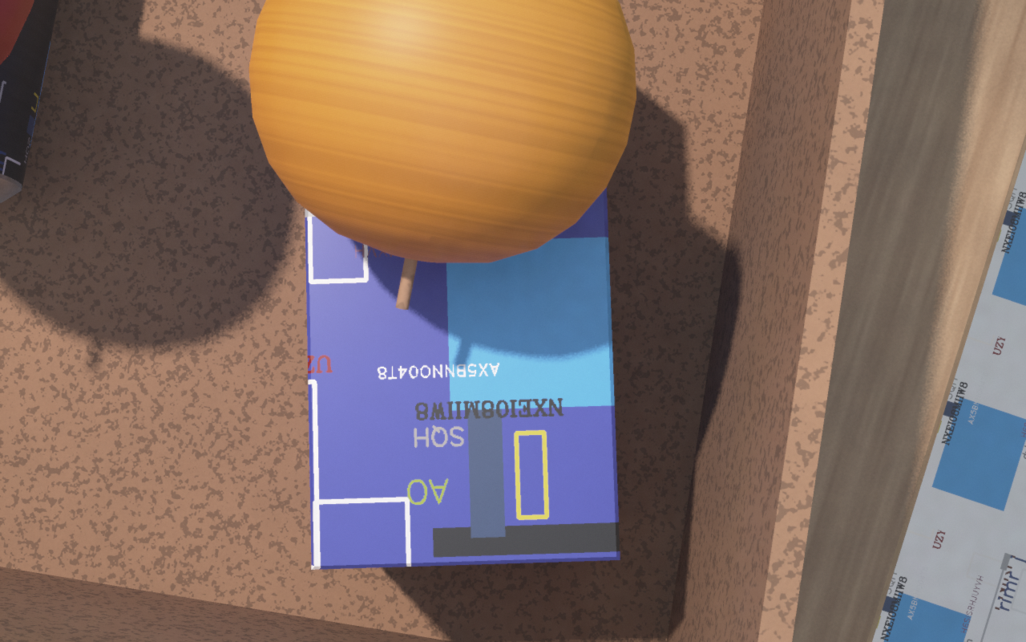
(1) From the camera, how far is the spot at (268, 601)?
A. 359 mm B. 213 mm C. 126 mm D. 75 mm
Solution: A
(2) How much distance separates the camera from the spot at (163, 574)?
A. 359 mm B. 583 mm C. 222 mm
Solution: A
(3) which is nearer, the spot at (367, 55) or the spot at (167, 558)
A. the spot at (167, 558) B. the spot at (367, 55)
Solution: B
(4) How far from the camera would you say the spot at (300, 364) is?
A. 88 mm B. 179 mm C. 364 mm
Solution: C
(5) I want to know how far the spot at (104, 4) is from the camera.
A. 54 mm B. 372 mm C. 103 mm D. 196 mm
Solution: B
